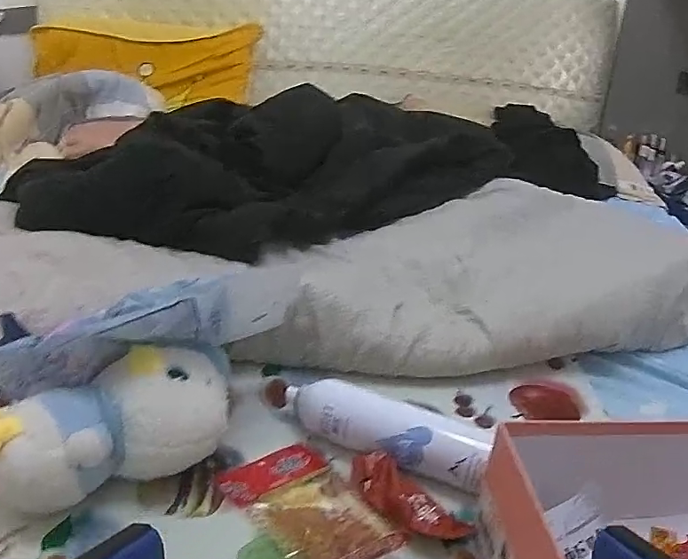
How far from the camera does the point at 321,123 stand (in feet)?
3.342

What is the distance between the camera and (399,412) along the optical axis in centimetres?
60.9

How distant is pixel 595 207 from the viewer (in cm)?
107.1

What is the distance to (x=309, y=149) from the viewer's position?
988 mm

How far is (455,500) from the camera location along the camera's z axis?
0.579 m

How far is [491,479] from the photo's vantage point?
0.506 meters

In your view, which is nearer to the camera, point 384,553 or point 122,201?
point 384,553

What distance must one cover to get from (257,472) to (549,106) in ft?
5.961

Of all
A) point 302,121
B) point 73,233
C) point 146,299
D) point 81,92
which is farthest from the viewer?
point 81,92

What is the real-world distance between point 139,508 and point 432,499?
0.255 m

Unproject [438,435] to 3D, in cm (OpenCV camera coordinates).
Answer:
(8.6, 14.0, 58.6)

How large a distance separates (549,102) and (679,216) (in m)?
0.556

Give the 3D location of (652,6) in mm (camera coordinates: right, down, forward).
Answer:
(1030, -975, 1982)

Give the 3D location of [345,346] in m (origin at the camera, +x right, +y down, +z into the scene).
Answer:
(0.002, 0.072, 0.721)

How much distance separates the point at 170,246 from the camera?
0.833 m

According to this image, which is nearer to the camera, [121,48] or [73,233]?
[73,233]

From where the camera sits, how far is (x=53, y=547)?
47.2 cm

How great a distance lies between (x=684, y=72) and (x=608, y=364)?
5.766 feet

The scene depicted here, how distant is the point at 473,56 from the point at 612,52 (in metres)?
0.511

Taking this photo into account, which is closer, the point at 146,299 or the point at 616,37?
the point at 146,299

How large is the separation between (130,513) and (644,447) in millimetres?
454

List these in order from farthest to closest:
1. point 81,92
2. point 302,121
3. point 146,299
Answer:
1. point 81,92
2. point 302,121
3. point 146,299

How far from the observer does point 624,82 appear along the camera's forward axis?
2091 mm
